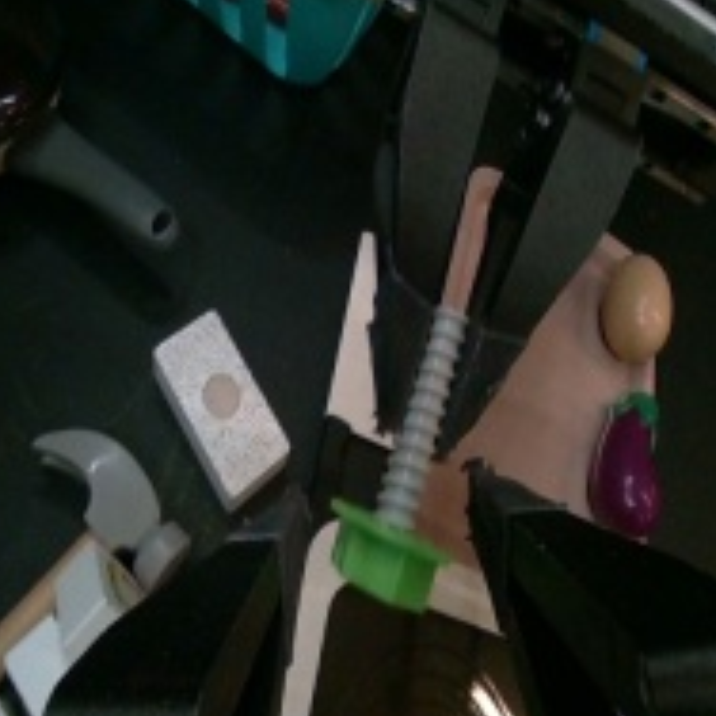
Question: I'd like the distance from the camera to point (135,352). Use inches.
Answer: 12.8 inches

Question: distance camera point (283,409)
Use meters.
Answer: 0.337 meters

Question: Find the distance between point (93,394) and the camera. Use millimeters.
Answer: 313 millimeters

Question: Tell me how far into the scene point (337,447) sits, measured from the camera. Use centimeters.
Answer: 32.8 centimeters

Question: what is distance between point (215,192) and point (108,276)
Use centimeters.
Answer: 7.5 centimeters

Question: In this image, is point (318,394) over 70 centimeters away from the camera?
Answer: no

